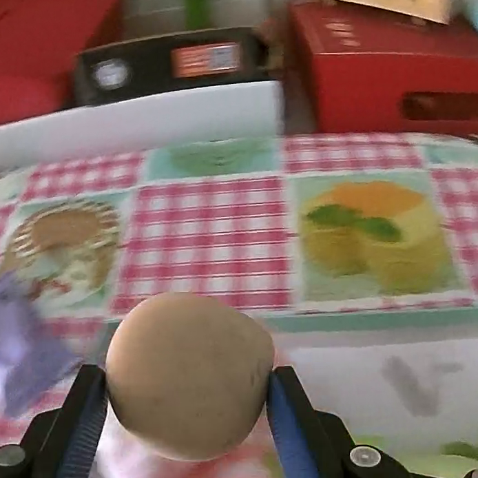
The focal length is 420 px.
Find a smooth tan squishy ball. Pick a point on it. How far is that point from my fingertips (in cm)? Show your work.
Where the fingertips would meet: at (185, 380), depth ≈ 12.9 cm
Smooth tan squishy ball: at (187, 364), depth ≈ 11.0 cm
Ahead = object depth - fingertip depth = 11.0 - 12.9 = -1.9 cm
Right of the fingertips ≈ 0.1 cm
Down from the fingertips ≈ -1.0 cm
Distance = √(ahead² + right² + down²) = √((-1.9)² + 0.1² + (-1.0)²) = 2.1 cm
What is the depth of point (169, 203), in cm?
33.7
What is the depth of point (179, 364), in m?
0.110
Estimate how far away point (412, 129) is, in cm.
39.1
